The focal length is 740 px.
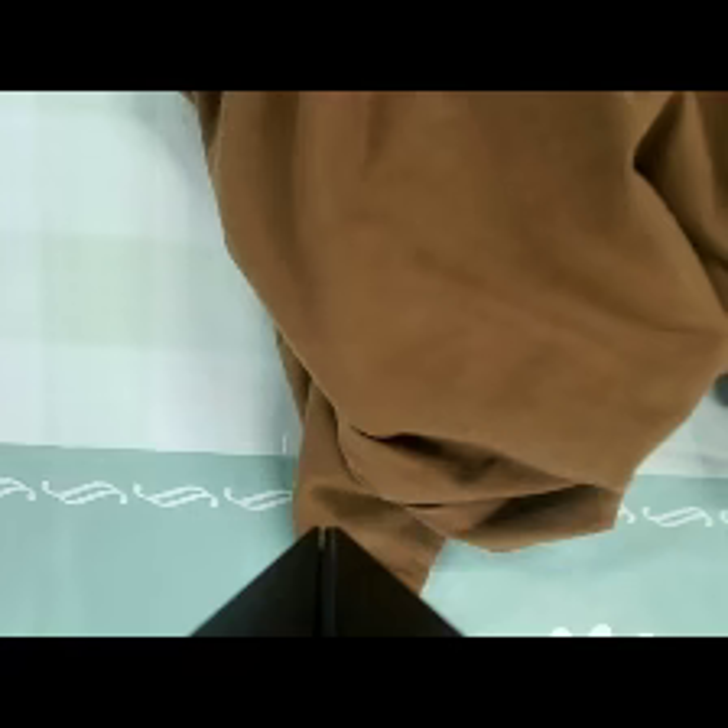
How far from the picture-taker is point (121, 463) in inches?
12.03

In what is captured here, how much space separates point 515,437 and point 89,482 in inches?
6.73

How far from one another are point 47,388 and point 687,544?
294 millimetres

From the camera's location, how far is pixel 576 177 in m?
0.27

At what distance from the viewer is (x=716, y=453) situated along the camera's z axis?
336mm

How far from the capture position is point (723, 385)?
0.33 meters

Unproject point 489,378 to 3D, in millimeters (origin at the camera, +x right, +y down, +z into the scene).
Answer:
(64, -9, 273)

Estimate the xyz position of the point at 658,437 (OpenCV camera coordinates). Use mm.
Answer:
(134, 13, 292)

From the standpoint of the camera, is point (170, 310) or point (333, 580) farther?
point (170, 310)

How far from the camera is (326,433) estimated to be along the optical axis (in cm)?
29.4

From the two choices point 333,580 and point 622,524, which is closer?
point 333,580

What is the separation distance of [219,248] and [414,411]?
0.320 ft

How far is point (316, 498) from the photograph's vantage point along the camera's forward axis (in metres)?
0.31

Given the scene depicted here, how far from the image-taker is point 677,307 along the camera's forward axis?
0.913ft

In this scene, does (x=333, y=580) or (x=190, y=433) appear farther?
(x=190, y=433)

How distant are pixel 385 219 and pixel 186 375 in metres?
0.10

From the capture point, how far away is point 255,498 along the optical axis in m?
0.32

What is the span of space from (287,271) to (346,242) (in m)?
0.02

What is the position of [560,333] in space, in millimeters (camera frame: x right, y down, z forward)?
(90, -26, 274)

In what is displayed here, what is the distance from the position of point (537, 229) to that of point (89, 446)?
19.6 cm

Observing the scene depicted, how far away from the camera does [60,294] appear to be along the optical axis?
11.13 inches
